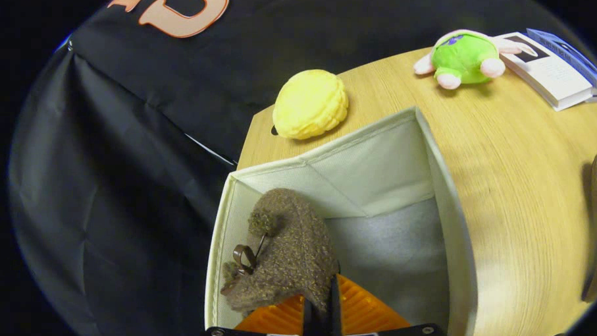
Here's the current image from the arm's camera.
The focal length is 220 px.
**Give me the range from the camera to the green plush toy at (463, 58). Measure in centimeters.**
21.4 cm

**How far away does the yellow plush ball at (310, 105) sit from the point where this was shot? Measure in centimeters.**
36.1 cm

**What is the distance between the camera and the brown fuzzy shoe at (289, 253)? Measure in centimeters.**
12.0 cm

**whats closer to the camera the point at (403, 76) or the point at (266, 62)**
the point at (403, 76)

